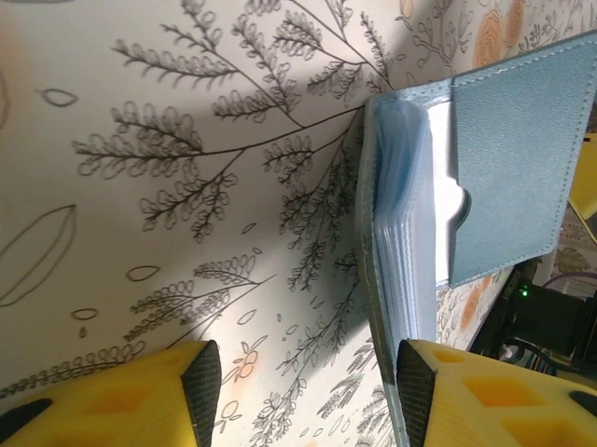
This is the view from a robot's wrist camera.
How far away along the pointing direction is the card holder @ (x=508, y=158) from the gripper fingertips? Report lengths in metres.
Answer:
Roughly 0.069 m
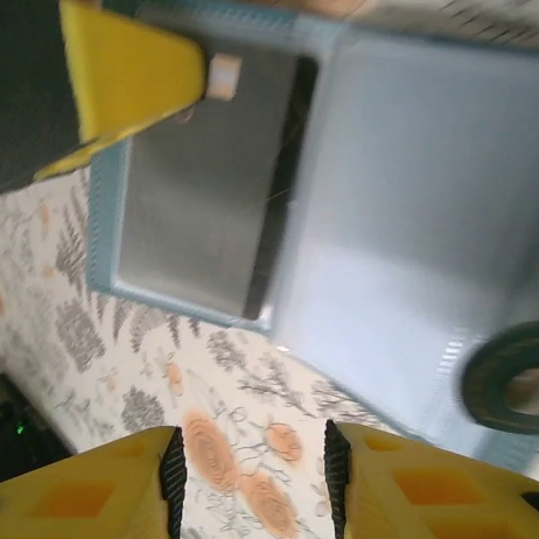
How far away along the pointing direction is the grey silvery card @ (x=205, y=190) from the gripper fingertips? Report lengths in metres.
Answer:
Roughly 0.074 m
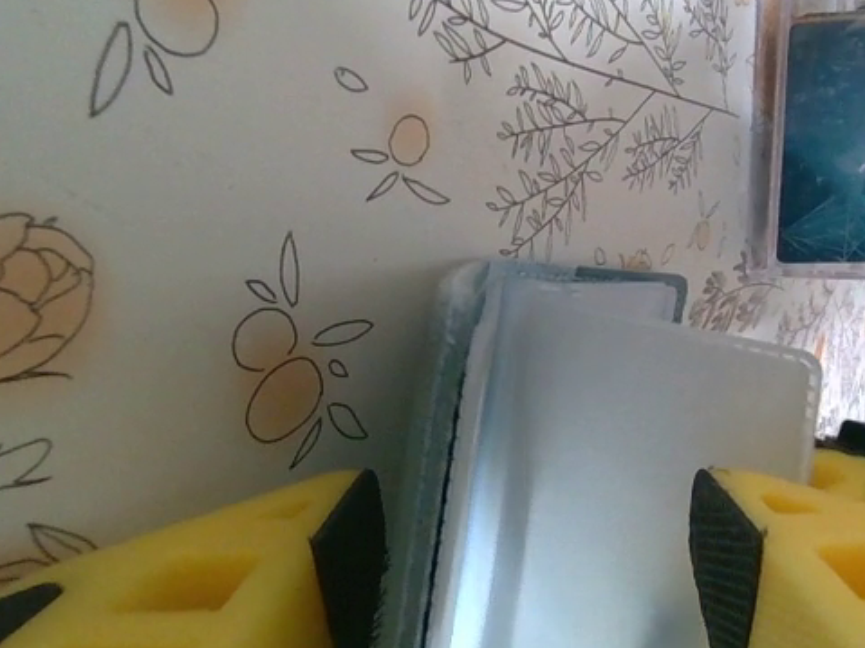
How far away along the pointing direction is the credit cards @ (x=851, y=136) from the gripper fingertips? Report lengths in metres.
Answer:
Roughly 0.160 m
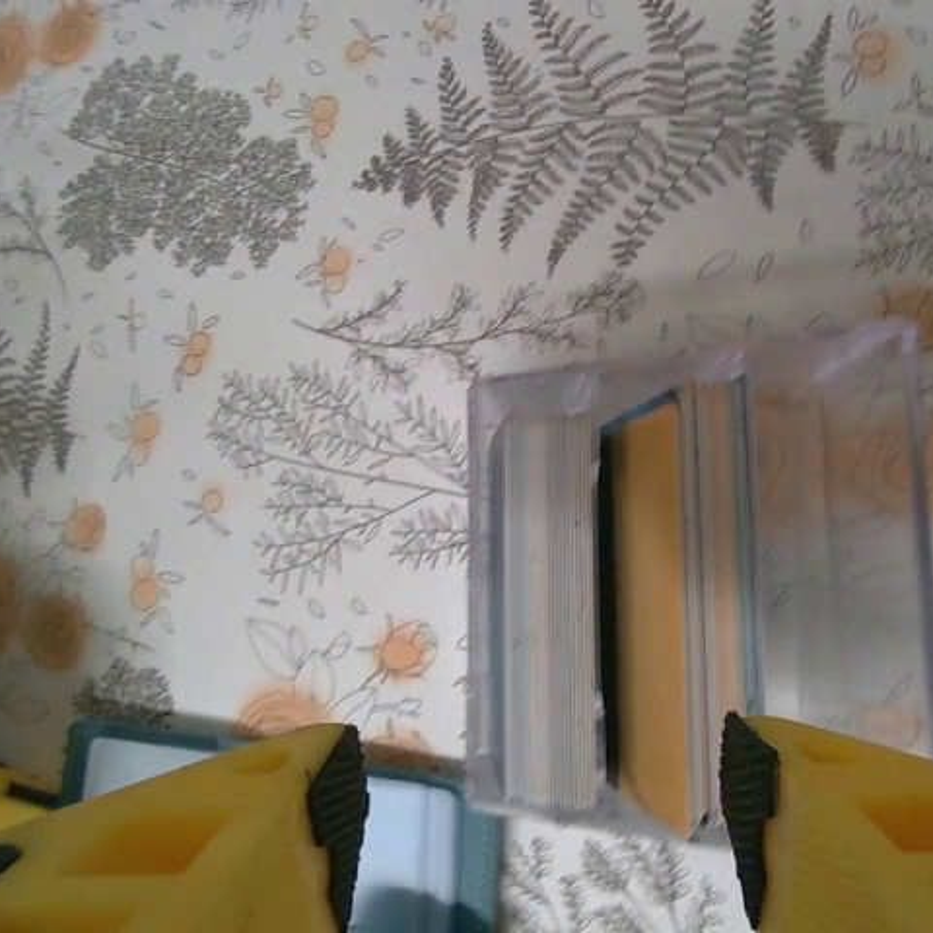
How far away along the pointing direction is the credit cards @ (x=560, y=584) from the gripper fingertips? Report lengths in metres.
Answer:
Roughly 0.069 m
